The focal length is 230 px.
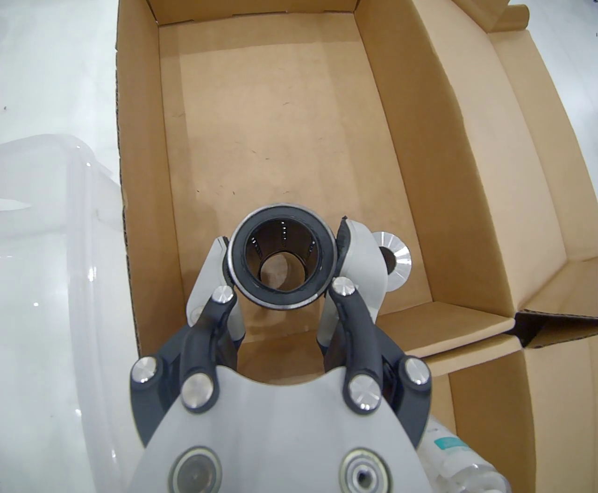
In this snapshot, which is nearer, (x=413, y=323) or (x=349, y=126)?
(x=413, y=323)

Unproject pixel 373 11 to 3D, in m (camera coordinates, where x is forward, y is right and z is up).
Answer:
(0.194, 0.077, 0.212)

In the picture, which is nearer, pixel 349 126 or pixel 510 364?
pixel 510 364

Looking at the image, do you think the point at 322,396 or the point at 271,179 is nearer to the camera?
the point at 322,396

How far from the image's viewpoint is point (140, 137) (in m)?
0.143

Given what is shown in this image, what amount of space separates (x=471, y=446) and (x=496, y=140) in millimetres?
244

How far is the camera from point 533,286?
13.9 cm

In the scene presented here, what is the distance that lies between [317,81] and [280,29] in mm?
71

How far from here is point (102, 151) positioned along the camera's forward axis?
187mm

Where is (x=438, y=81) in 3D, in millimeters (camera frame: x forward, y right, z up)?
(150, 105, 112)

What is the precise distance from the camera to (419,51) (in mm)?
159

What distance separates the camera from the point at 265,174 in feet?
0.630

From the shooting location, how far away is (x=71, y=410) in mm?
156

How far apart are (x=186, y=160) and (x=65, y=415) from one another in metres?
0.226

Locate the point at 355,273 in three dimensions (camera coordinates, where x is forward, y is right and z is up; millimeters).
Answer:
(98, 28, -16)

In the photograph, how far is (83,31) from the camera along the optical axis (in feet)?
0.661

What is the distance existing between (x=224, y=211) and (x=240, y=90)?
0.114 meters

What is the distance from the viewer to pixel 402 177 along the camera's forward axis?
0.200m

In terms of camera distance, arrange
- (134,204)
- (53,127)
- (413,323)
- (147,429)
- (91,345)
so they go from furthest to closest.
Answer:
(53,127), (413,323), (134,204), (91,345), (147,429)

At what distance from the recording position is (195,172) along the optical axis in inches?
7.35

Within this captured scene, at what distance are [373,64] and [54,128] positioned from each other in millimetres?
306

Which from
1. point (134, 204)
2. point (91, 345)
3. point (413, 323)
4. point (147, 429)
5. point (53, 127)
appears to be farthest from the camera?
point (53, 127)

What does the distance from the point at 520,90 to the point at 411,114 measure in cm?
21.3
